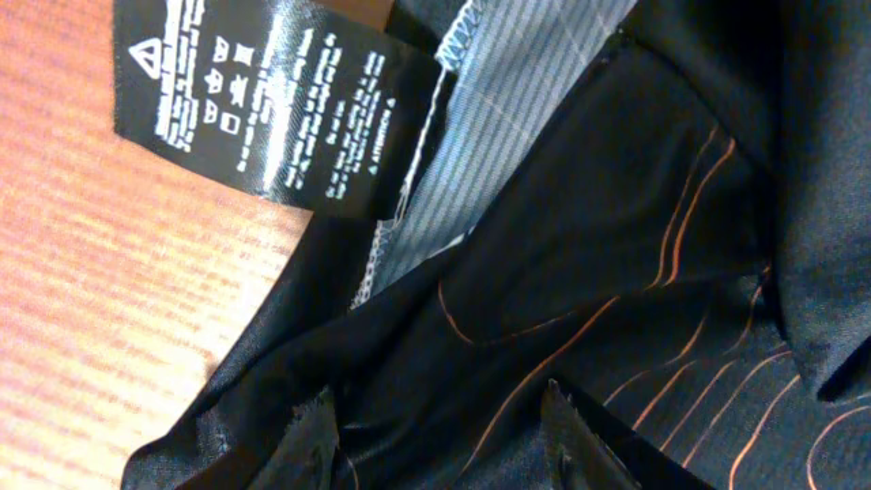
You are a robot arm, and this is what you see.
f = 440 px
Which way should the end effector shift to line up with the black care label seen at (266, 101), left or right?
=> left
